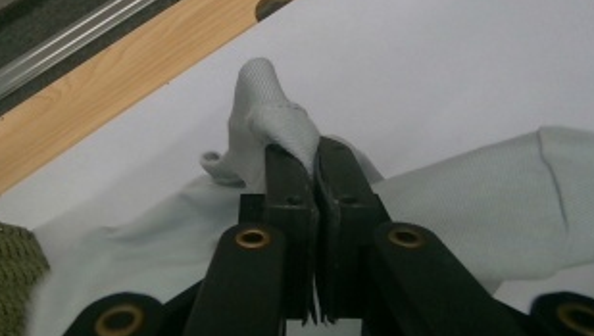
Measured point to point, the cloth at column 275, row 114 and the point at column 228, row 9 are 0.405 m apart.
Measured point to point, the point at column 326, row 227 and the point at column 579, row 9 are 0.473 m apart.
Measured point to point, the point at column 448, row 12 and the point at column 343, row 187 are 0.410 m apart.
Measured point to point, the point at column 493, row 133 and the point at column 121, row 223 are 0.352 m apart.
